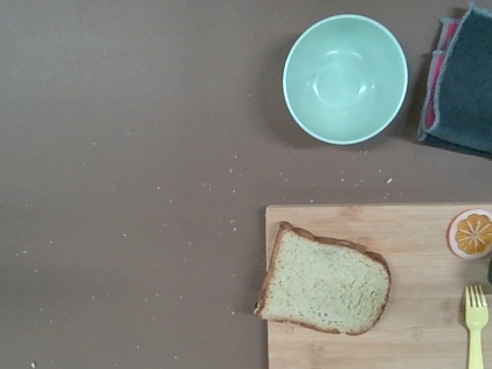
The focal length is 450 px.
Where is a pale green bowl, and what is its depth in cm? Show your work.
Position in the image: (346, 67)
Edge pixels: (345, 14), (345, 144)
Size in the image = 144 - 14 = 130 px
Physical size ≈ 12.2 cm
Depth = focal length × physical size / size in the image = 450 × 12.2 / 130 = 42.2 cm
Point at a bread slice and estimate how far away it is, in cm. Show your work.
Position in the image: (325, 285)
Edge pixels: (269, 268), (386, 302)
Size in the image = √((386 - 269)² + (302 - 268)²) = 122 px
Physical size ≈ 13.9 cm
Depth = focal length × physical size / size in the image = 450 × 13.9 / 122 = 51.3 cm
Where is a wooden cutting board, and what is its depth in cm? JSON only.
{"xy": [414, 352], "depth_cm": 54.7}
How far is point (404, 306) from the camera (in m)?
0.533
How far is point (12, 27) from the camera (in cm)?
48.3
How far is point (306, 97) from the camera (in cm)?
47.3
